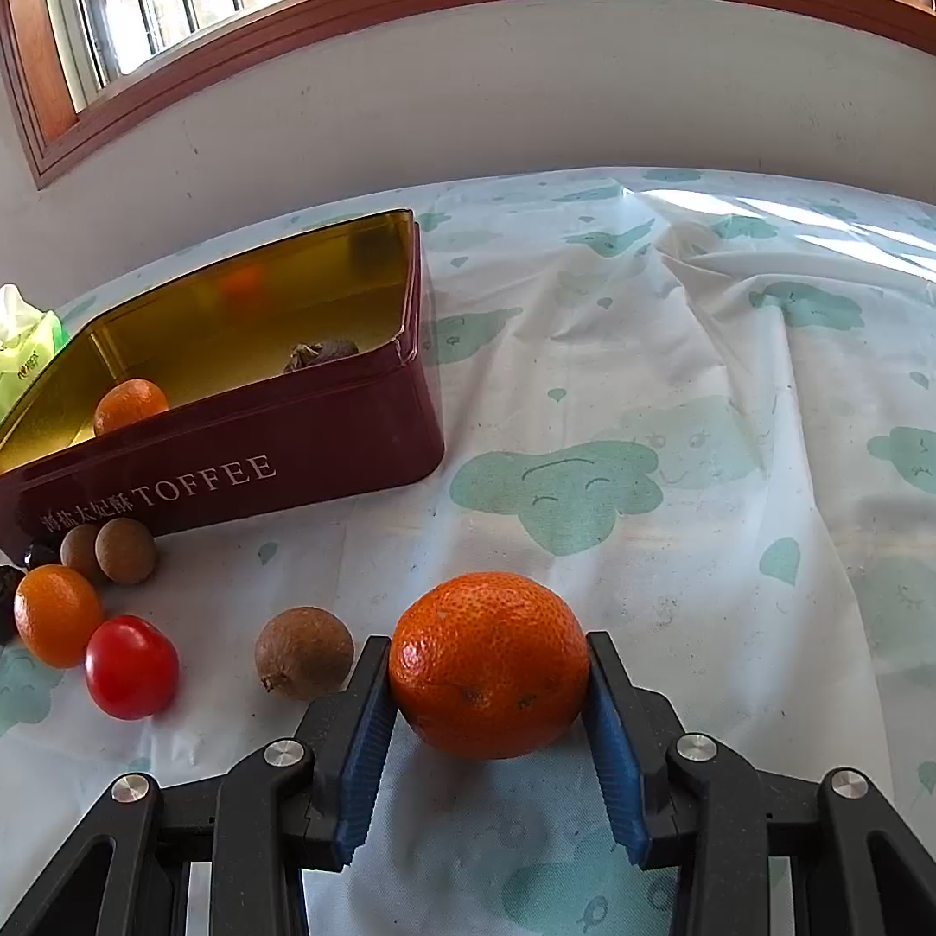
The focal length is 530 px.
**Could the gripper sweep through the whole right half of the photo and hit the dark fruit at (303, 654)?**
No.

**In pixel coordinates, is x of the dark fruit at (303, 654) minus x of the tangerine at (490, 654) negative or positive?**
Negative.

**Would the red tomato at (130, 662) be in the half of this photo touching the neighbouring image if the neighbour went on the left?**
Yes.

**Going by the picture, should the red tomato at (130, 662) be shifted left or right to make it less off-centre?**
Right.

